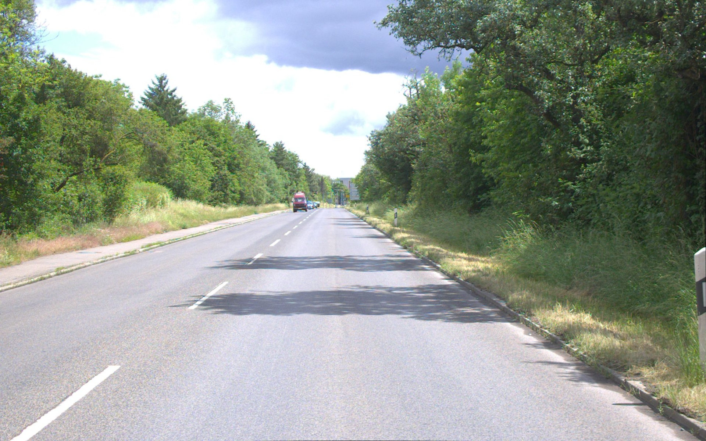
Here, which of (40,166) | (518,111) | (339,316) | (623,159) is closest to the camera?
(339,316)

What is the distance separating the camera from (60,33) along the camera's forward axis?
5632 centimetres

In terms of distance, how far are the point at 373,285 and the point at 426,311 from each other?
5297mm

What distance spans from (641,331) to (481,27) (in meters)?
16.3

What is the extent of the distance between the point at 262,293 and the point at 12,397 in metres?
11.0

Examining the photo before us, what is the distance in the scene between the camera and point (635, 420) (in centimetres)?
870

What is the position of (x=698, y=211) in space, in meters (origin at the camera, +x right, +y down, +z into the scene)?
(5.29, -0.07, 19.17)

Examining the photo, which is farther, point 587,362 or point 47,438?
point 587,362

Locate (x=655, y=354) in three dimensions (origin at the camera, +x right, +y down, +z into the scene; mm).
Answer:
(2724, 1233, 11255)

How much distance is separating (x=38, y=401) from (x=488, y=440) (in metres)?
3.53

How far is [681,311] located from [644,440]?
7814mm

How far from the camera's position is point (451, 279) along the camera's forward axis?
24.3 metres

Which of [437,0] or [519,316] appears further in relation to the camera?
[437,0]

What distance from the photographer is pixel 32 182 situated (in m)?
40.2

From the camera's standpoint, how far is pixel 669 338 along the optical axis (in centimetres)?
1358

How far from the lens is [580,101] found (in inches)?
1170

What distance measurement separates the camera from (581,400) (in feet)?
31.7

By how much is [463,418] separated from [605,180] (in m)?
21.7

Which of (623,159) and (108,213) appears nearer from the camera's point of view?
(623,159)

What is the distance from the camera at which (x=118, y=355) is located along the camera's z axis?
40.4 feet

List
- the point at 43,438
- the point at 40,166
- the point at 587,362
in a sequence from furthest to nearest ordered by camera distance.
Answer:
1. the point at 40,166
2. the point at 587,362
3. the point at 43,438

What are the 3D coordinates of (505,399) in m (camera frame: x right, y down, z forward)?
(1.17, 1.38, 9.53)

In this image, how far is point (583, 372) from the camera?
11227 millimetres
